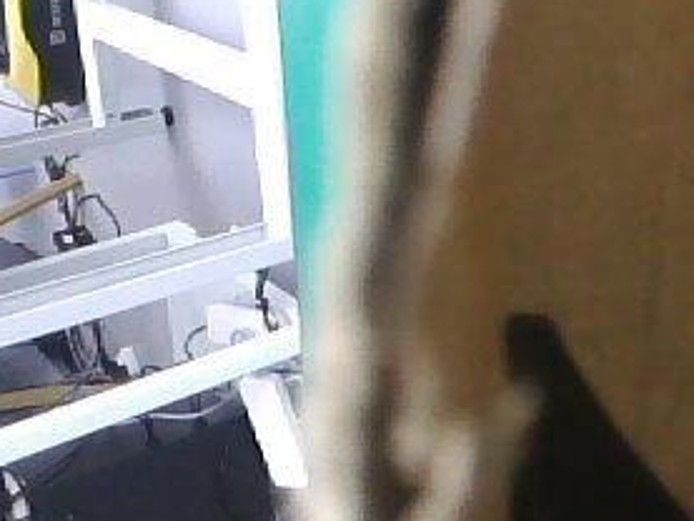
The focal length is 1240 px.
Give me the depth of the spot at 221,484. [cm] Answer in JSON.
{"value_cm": 222.8}
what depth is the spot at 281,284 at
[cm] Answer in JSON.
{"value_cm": 226.0}
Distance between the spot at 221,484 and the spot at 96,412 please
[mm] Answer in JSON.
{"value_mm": 329}
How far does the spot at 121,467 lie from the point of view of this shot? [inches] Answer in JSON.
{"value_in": 84.8}
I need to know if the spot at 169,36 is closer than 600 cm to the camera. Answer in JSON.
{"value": true}
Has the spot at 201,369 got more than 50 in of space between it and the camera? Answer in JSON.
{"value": true}
